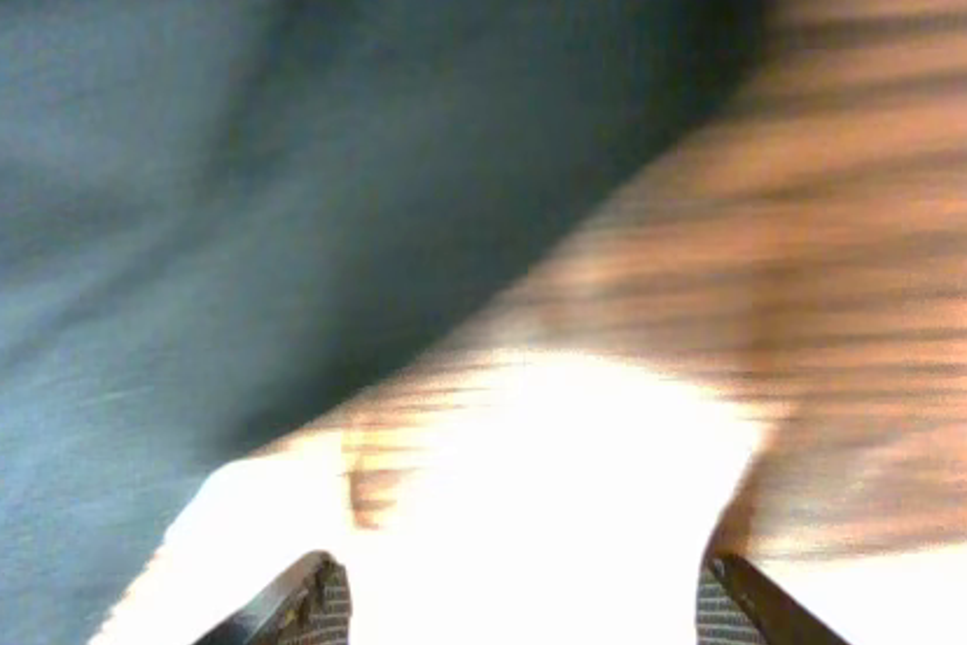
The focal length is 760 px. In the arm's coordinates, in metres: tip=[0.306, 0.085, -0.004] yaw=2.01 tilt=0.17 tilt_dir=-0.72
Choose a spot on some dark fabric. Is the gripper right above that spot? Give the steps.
Dark fabric: at (197, 134)
Spot straight below the gripper: (528, 553)
Offset right in the picture ≈ -0.037 m
Offset up in the picture ≈ 0.054 m
Picture right, in the arm's axes = (cos(yaw), sin(yaw)) = (cos(2.01), sin(2.01)) = (-0.425, 0.905)
Picture up, in the arm's axes = (-sin(yaw), cos(yaw)) = (-0.905, -0.425)
Move = offset right × picture right + offset up × picture up = -0.037 × (-0.425, 0.905) + 0.054 × (-0.905, -0.425) = (-0.033, -0.056) m
New position = tip + move = (0.306, 0.085) + (-0.033, -0.056) = (0.273, 0.029) m
Distance to move = √((-0.033)² + (-0.056)²) = 0.065 m
Lined up (within 0.02 m)? 0.065 ≥ 0.02, so no
